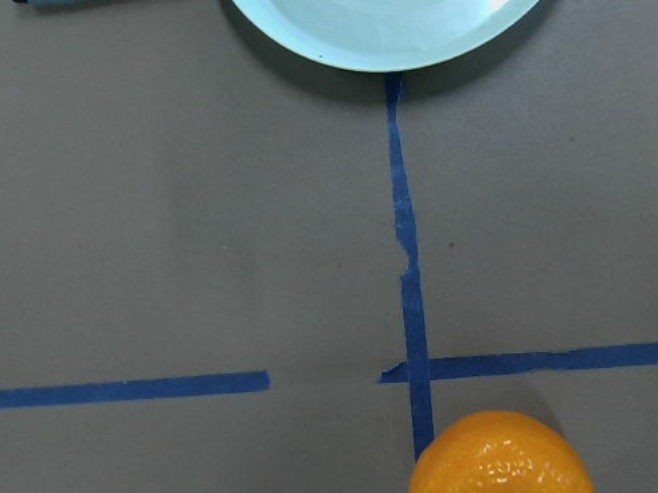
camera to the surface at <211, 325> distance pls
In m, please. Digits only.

0.315

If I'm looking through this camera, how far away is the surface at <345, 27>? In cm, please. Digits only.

30.8

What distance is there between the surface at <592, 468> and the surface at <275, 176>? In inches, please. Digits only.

8.0

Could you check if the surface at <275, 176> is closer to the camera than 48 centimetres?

yes

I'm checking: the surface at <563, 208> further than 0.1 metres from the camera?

yes

